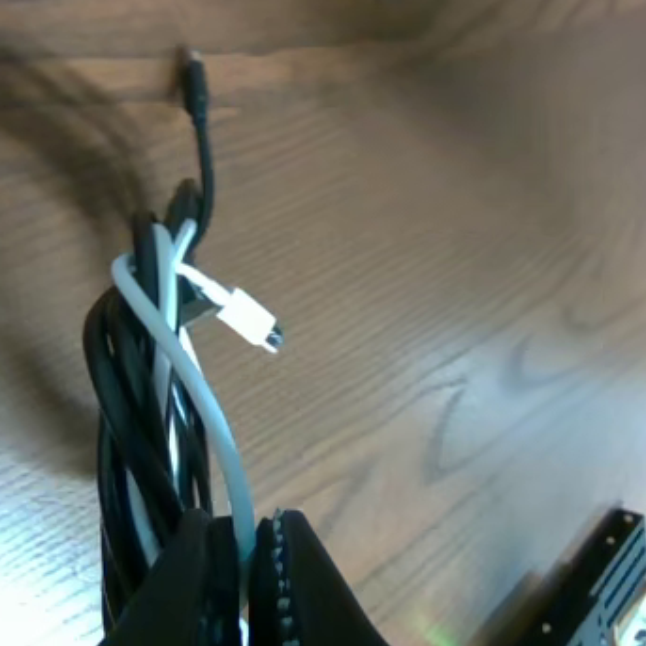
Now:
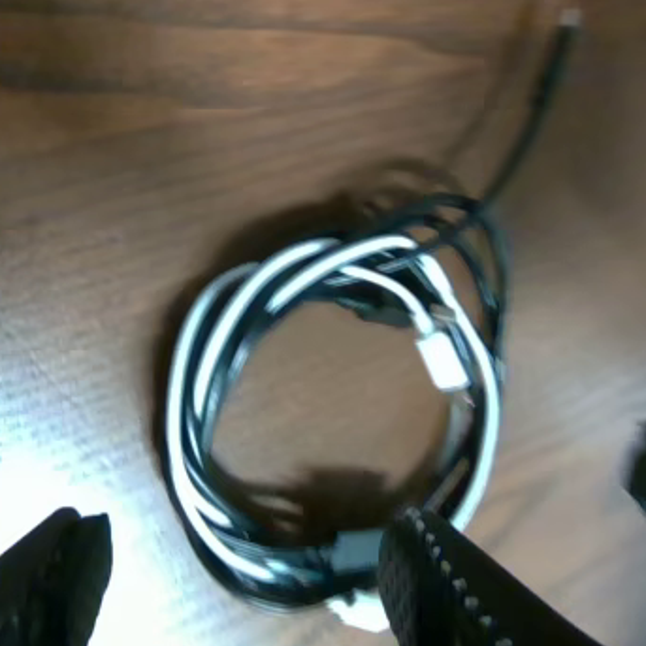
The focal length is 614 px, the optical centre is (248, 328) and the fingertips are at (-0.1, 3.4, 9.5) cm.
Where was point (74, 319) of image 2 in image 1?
out of view
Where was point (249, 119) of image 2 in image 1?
[20, 184]
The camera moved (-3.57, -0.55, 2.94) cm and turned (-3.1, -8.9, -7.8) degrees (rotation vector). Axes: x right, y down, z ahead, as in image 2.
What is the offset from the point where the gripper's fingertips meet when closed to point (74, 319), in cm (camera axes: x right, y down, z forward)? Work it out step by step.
In image 1: out of view, so can't triangulate
Depth by eye ≈ 16.2 cm
Right of the camera = (x − centre x) × depth / focal length = (74 − 248) × 16.2 / 614 = -4.6 cm
Down from the camera = (y − centre y) × depth / focal length = (319 − 328) × 16.2 / 614 = -0.2 cm
From the fingertips = (right, down, depth) − fingertips = (-4.6, -0.2, 16.2) − (-0.1, 3.4, 9.5) = (-4.5, -3.6, 6.7) cm
Between the fingers? no
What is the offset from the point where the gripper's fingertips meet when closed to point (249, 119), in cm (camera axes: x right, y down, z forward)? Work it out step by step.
In image 1: (20, 184)
Lens distortion: small
Corrected for the turn = (20, 184) rotated by (3.1, 8.9, 7.8) degrees = (143, 133)
Shift in x = 143 − 249 = -106 px
Pixels from centre = 143 − 248 = -105 px
Depth = (focal length × move right − pixels from centre × move ahead) / shift = (614 × (-3.57) − (-105) × 2.94) / (-106) = (-2191.98 − (-308.7)) / (-106) = -1883.28 / (-106) = 17.8 cm
Right of the camera = (x − centre x) × depth / focal length = (249 − 248) × 17.8 / 614 = 0.0 cm
Down from the camera = (y − centre y) × depth / focal length = (119 − 328) × 17.8 / 614 = -6.1 cm
From the fingertips = (right, down, depth) − fingertips = (0.0, -6.1, 17.8) − (-0.1, 3.4, 9.5) = (0.1, -9.5, 8.3) cm
Between the fingers? no
